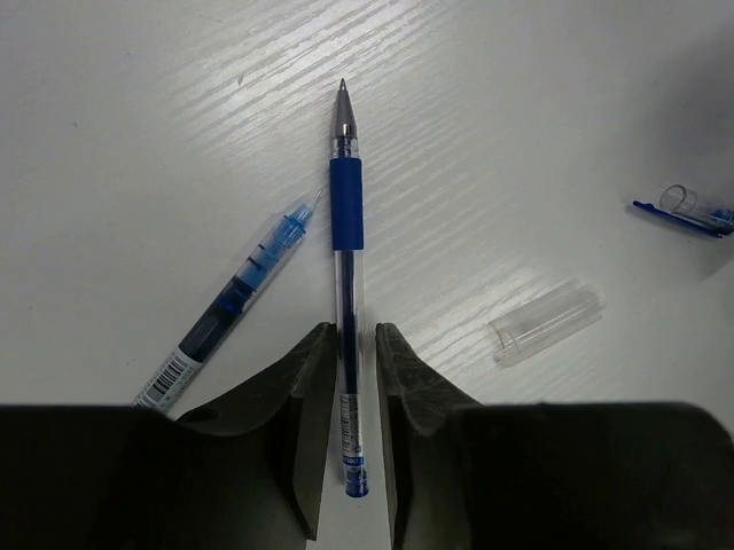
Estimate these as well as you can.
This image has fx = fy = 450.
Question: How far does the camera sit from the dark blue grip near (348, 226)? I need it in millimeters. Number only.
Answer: 142

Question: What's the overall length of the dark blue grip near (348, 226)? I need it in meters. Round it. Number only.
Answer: 0.03

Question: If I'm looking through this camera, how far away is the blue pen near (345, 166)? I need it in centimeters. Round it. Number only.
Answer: 14

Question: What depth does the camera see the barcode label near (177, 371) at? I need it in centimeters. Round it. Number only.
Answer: 14

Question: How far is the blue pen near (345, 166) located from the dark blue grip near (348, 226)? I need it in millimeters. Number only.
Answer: 18

